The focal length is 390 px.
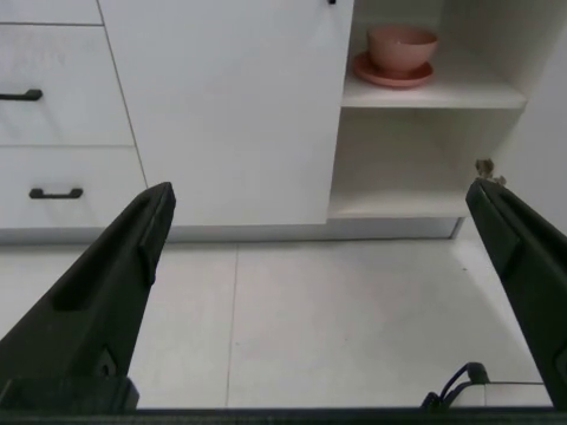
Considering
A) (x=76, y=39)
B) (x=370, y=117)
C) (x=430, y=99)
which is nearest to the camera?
(x=76, y=39)

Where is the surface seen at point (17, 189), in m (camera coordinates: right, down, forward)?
(-0.550, -0.047, 0.828)

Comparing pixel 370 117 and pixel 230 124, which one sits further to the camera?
pixel 370 117

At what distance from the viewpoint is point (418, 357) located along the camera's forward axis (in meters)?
0.77

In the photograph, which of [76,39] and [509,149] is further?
[509,149]

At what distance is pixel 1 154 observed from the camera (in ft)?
2.54

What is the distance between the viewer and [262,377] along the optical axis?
73.7 centimetres

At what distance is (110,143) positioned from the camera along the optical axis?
2.491 feet

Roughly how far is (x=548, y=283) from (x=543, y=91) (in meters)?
0.79

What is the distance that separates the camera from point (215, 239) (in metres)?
0.99

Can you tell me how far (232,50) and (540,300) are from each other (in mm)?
654

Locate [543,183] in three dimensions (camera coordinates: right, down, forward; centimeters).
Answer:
(49.9, -5.5, 72.8)

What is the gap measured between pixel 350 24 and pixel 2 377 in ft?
2.23

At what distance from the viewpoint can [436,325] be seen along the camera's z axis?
828 millimetres

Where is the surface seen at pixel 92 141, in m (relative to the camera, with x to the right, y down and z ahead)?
(-0.361, -0.136, 0.757)

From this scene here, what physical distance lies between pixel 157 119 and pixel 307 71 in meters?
0.29

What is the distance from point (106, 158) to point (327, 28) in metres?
0.48

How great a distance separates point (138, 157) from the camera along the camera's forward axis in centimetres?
78.2

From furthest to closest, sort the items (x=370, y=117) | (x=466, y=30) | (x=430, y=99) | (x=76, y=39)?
(x=370, y=117), (x=466, y=30), (x=430, y=99), (x=76, y=39)

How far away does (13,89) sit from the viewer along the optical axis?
693 mm

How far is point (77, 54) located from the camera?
0.66 metres
